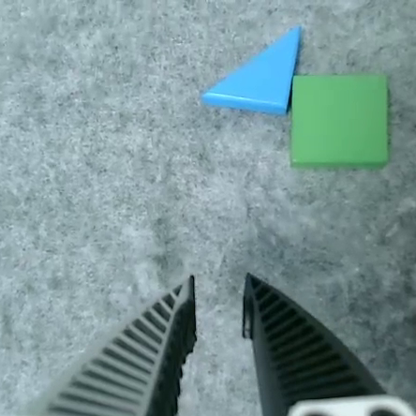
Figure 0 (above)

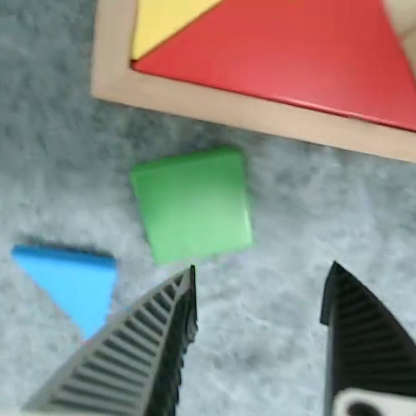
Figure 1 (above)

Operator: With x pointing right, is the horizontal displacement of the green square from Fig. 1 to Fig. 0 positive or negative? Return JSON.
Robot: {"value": "positive"}
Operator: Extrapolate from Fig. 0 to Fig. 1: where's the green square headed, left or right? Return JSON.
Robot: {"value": "left"}
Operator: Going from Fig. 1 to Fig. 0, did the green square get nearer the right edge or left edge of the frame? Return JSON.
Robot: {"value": "right edge"}
